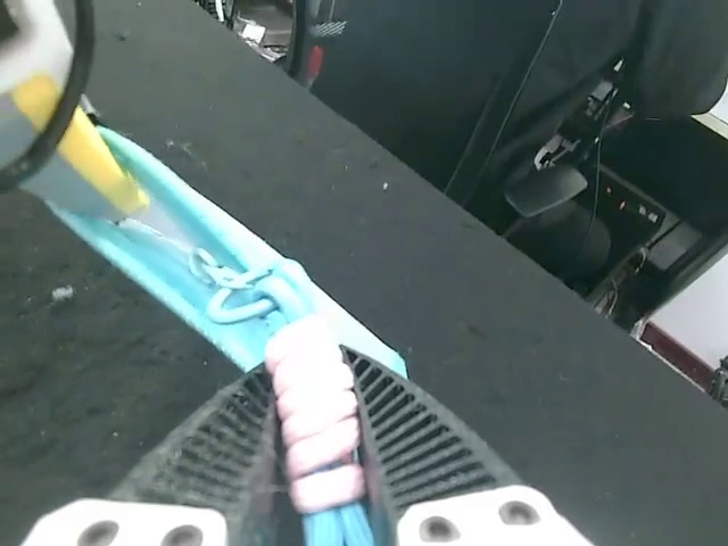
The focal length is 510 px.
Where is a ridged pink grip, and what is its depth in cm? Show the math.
Pixel: (309, 427)
Edges: (300, 320), (335, 506)
Apparent span = √((335 − 300)² + (506 − 320)²) = 189 px
Physical span ≈ 4.0 cm
Distance from the camera = focal length × physical span ÷ apparent span = 510 × 4.0 ÷ 189 = 10.8 cm
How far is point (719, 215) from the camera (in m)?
1.27
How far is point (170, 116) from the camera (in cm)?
42.0
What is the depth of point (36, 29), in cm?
12.0
